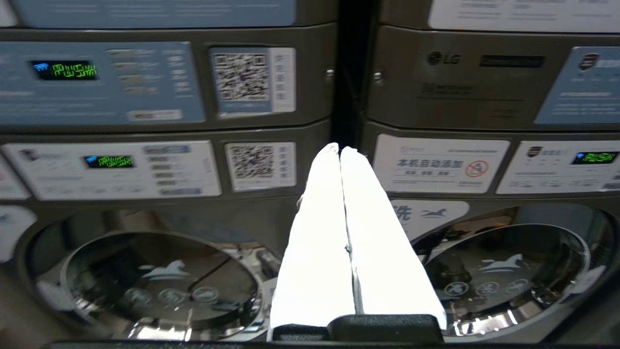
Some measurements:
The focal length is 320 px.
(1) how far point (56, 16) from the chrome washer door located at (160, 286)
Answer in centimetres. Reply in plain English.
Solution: Around 55.8 cm.
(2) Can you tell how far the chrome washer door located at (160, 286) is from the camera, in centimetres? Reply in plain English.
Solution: 70.2 cm or so.
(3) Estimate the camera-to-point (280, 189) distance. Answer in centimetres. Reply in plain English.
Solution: Close to 52.4 cm.
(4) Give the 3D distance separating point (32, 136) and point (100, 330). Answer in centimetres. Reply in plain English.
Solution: It's about 59.3 cm.
